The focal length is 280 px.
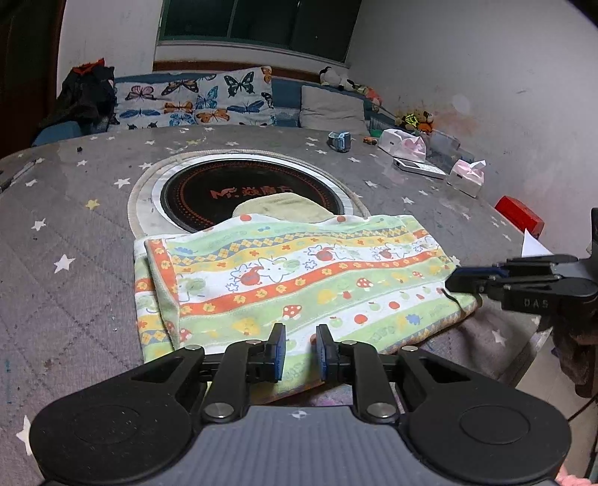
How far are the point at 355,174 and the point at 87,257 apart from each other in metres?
0.43

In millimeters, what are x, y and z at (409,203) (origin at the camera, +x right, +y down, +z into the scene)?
(181, -99, 430)

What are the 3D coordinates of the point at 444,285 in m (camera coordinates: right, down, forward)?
(0.142, 0.022, 0.247)

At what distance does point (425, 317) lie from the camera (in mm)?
205

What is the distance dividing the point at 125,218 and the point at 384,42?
3055 millimetres

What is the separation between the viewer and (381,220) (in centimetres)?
31.7

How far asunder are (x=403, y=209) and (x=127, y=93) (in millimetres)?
1892

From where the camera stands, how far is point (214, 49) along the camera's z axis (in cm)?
187.7

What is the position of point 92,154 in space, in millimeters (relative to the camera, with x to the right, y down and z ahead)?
(-371, -193, 362)

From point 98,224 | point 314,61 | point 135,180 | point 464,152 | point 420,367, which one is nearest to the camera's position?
point 420,367

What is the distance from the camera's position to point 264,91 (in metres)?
1.74

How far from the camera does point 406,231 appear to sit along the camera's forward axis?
1.046ft

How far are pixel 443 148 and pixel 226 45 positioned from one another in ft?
6.86

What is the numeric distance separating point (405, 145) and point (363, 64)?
2.62 m

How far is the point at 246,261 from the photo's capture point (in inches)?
8.26

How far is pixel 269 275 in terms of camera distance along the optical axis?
0.20 m

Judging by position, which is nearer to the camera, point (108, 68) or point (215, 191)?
point (215, 191)

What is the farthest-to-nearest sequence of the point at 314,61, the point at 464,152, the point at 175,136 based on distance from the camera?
the point at 314,61, the point at 464,152, the point at 175,136

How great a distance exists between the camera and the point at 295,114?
2020mm

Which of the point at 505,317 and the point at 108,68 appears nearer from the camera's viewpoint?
the point at 505,317

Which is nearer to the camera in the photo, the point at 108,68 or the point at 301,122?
the point at 108,68

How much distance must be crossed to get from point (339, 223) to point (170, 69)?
225.0 cm

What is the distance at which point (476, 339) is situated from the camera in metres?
0.23
